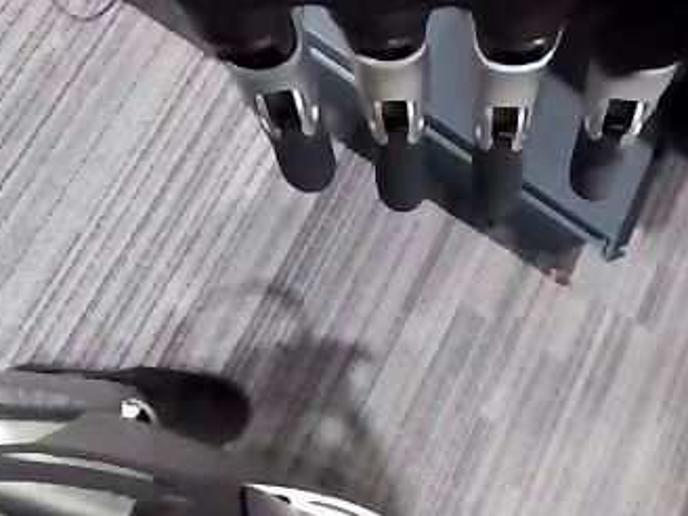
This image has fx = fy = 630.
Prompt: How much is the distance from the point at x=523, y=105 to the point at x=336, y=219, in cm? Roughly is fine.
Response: roughly 48 cm

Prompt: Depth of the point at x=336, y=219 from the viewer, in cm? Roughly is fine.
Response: roughly 63 cm

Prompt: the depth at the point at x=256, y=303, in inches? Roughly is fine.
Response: roughly 23 in

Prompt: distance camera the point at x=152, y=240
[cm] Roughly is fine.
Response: roughly 59 cm

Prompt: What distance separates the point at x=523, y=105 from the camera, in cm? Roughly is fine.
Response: roughly 15 cm

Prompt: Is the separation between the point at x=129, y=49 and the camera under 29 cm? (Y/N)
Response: N

